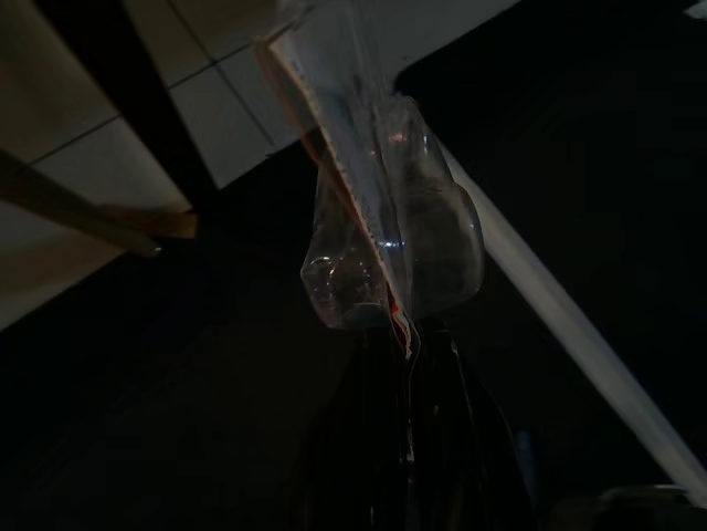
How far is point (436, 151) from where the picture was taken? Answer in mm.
129

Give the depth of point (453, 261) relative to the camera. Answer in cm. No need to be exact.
11

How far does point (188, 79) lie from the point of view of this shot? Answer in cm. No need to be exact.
73

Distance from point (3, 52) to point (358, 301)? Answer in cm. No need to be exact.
98

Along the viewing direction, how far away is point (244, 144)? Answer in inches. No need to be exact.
28

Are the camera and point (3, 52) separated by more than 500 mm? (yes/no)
yes

